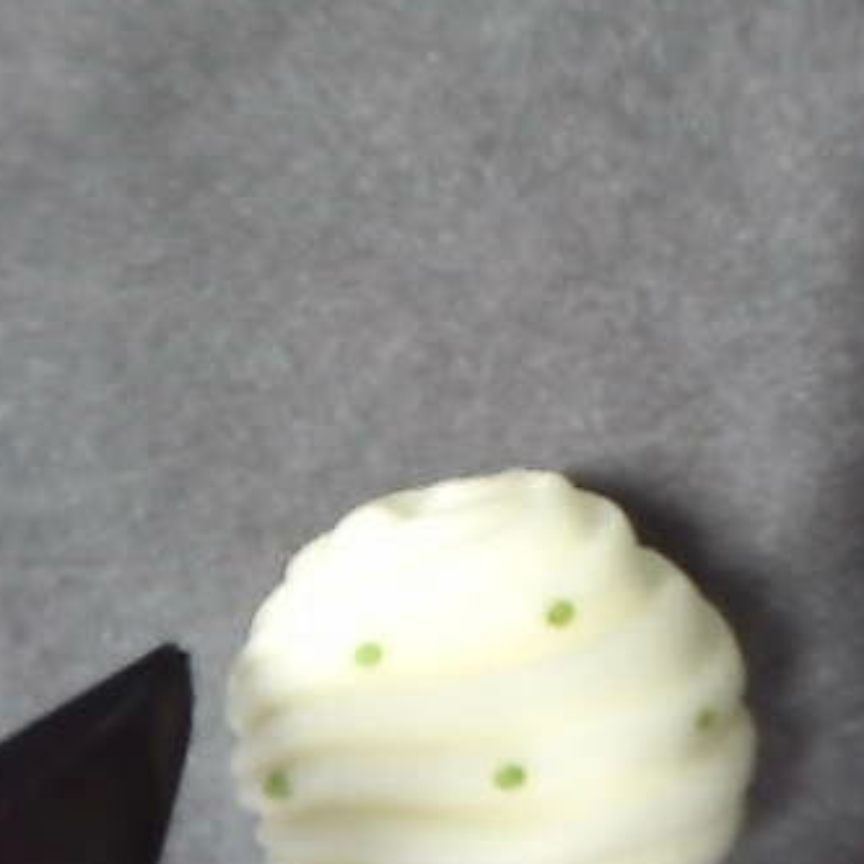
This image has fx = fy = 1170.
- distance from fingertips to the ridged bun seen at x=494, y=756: 0.012 m
